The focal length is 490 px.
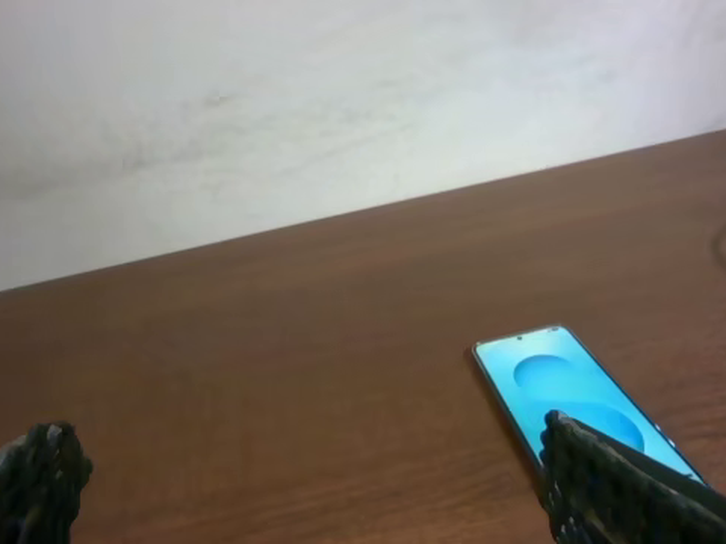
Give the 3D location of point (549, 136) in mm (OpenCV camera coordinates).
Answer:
(229, -167, 628)

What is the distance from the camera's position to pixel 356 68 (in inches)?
21.65

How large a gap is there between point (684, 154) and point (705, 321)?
13.30 inches

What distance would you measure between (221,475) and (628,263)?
1.215 feet

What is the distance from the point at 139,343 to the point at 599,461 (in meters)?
0.44

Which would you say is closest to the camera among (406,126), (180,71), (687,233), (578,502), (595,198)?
(578,502)

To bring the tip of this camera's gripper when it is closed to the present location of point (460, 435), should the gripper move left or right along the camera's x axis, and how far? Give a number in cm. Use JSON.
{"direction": "right", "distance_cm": 6.9}

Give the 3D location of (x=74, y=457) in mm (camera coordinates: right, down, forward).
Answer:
(-55, 36, 89)

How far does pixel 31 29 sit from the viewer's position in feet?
1.55

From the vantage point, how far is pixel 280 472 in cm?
30.1

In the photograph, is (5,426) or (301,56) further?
(301,56)

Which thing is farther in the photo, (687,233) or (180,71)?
(180,71)

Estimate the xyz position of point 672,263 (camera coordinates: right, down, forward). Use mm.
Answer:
(256, -7, 431)

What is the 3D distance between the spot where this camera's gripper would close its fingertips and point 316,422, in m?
0.25

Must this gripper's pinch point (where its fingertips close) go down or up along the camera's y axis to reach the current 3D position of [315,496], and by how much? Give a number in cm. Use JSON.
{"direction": "down", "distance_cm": 9.7}

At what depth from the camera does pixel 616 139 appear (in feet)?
2.12

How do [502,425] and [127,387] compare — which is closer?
[502,425]

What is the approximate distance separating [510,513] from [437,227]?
0.34m

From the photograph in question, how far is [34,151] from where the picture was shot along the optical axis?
20.80 inches

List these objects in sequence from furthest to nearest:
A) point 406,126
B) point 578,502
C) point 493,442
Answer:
point 406,126
point 493,442
point 578,502

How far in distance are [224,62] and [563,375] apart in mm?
450

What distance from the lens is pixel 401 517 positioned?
0.872 feet

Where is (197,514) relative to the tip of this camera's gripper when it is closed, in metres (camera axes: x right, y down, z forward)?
(-0.088, 0.110, 0.187)

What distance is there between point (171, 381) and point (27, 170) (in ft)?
1.13

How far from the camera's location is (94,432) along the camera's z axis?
352mm

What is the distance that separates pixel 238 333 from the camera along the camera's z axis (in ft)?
1.43

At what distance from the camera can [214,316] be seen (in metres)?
0.47
